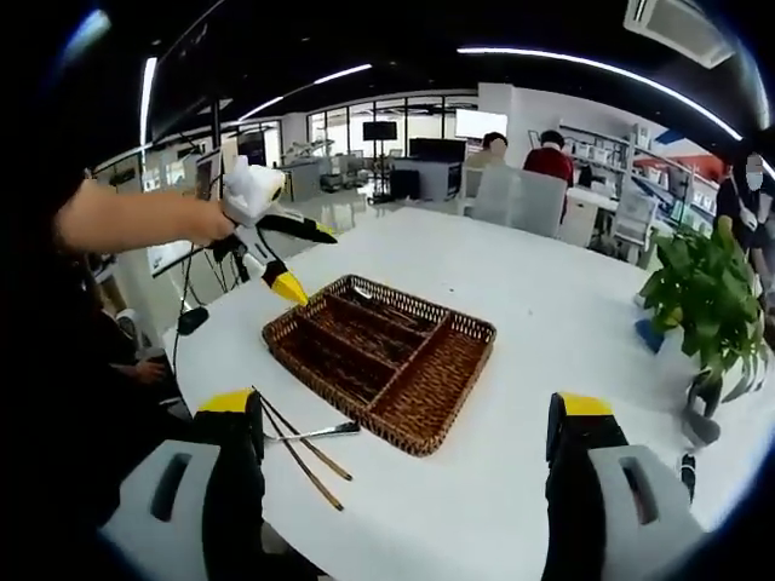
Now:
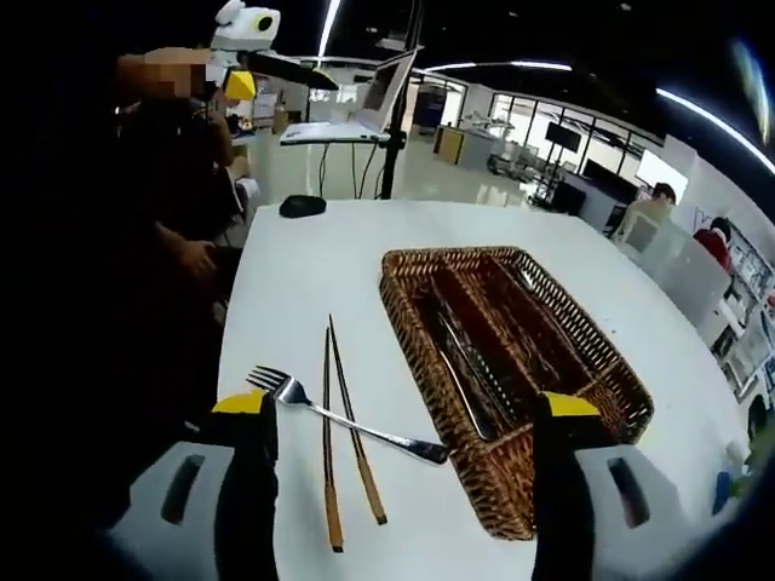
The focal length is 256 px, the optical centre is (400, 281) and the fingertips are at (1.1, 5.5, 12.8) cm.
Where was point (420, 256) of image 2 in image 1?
[283, 320]
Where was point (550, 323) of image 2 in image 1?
[384, 317]
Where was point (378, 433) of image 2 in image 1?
[315, 433]
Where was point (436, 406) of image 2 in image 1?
[335, 402]
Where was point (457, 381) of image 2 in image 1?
[343, 383]
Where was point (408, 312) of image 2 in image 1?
[292, 359]
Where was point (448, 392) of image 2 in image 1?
[332, 390]
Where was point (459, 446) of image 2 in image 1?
[357, 415]
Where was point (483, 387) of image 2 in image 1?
[360, 379]
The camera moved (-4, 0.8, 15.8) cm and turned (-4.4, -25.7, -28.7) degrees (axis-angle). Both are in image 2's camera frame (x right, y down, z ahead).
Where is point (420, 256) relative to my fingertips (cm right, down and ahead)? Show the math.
Same point in image 1: (283, 320)
Lens distortion: too large to triangulate
Depth by eye ≈ 34.8 cm
Right of the camera = (x − centre x) × depth / focal length = (420 − 400) × 34.8 / 256 = 2.7 cm
Down from the camera = (y − centre y) × depth / focal length = (256 − 281) × 34.8 / 256 = -3.4 cm
From the fingertips = (right, down, depth) − fingertips = (2.7, -3.4, 34.8) − (1.1, 5.5, 12.8) = (1.6, -8.9, 22.0) cm
Between the fingers? no
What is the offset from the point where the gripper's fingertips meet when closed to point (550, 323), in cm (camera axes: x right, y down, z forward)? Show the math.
Same point in image 1: (384, 317)
Lens distortion: too large to triangulate
Depth by eye ≈ 27.2 cm
Right of the camera ≈ 18.4 cm
Down from the camera ≈ 5.2 cm
From the fingertips = (right, down, depth) − fingertips = (18.4, 5.2, 27.2) − (1.1, 5.5, 12.8) = (17.3, -0.3, 14.4) cm
Between the fingers? no
